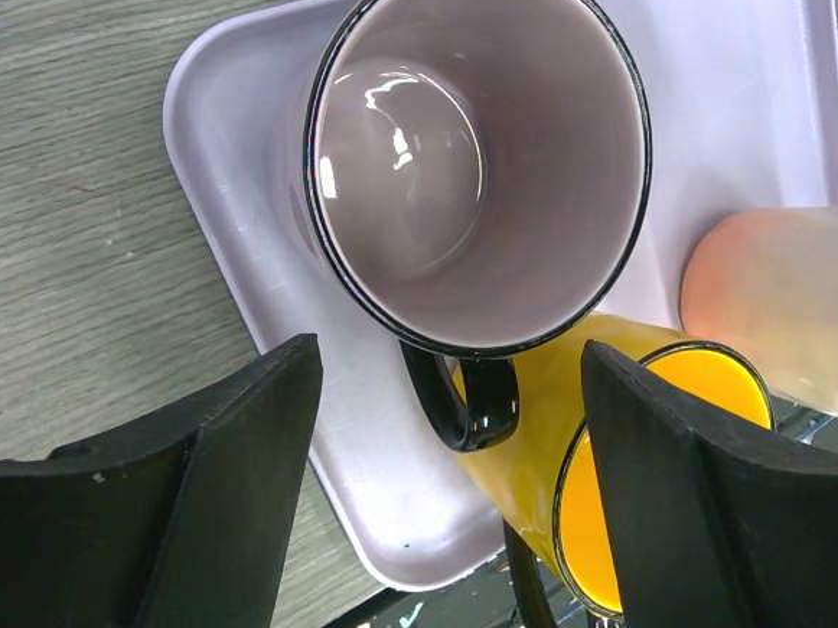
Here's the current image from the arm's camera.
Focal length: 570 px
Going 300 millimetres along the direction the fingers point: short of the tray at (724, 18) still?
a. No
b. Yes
a. No
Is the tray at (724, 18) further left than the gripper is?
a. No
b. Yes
a. No
